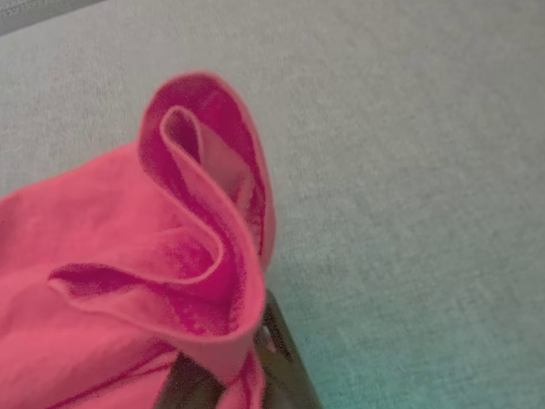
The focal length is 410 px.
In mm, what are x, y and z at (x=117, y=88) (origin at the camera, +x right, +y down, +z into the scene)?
(-82, -61, 220)

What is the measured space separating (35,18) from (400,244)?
19.49 inches

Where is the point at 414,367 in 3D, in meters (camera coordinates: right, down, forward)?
(0.043, 0.049, 0.122)

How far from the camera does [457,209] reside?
0.156m

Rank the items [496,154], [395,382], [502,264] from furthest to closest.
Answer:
[496,154]
[502,264]
[395,382]

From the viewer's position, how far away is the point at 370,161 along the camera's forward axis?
17.3 cm

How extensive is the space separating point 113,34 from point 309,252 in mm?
206

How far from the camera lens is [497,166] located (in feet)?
0.550

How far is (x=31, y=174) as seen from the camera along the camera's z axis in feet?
0.603

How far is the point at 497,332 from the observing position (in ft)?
0.417

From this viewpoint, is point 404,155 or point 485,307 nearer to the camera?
point 485,307

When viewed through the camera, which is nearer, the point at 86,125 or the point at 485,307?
the point at 485,307

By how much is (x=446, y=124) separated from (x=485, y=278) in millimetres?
73

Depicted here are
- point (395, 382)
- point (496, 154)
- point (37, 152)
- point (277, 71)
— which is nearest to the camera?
point (395, 382)

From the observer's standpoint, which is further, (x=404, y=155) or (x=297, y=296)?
(x=404, y=155)

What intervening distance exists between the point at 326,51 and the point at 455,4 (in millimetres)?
81

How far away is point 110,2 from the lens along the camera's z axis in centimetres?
31.1

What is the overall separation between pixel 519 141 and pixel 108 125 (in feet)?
0.590

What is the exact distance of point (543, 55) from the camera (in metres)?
0.211

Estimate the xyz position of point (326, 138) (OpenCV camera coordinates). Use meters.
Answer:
(0.022, -0.027, 0.183)

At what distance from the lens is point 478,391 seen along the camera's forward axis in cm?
11.7

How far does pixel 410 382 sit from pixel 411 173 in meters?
0.081

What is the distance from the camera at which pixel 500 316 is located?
13.0cm
